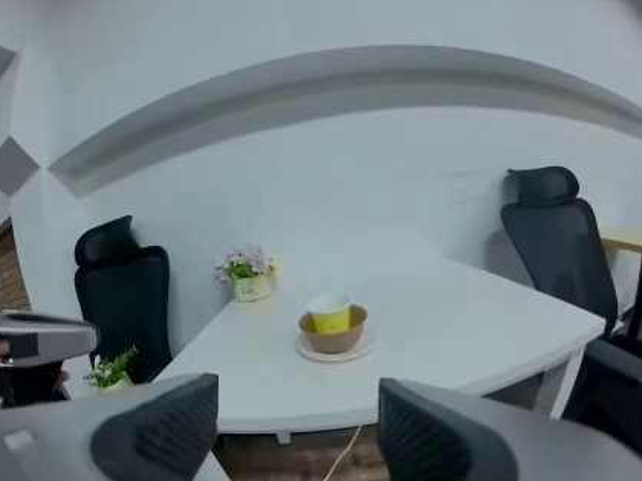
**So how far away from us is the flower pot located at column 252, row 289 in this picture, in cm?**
Approximately 73 cm.

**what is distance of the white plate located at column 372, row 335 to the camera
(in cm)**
Depth: 39 cm.

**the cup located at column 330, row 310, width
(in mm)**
60 mm

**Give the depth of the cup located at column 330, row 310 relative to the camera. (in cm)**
Roughly 37 cm.

